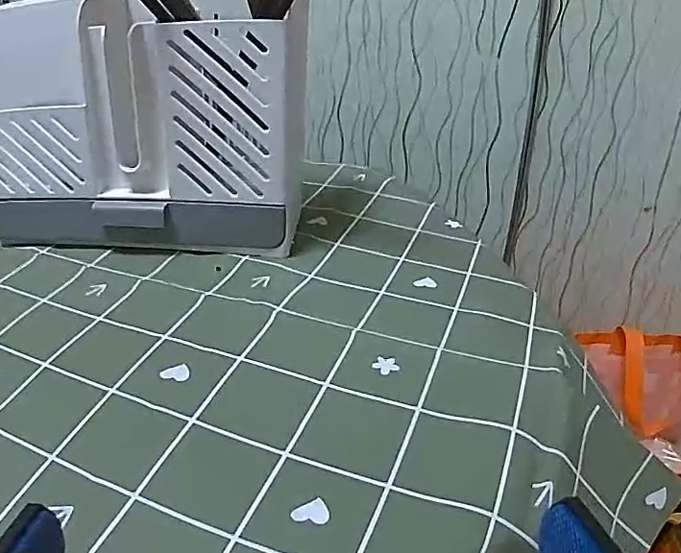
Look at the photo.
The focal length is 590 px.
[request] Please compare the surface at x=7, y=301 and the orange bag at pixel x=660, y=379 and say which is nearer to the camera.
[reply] The surface at x=7, y=301
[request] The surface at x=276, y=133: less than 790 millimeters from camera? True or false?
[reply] True
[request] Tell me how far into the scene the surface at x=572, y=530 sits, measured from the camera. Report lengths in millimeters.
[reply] 98 millimeters
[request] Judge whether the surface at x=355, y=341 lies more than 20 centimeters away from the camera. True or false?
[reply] True
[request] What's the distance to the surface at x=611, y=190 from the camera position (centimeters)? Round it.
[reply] 70 centimeters
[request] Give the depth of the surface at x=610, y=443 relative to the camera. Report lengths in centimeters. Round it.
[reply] 29 centimeters
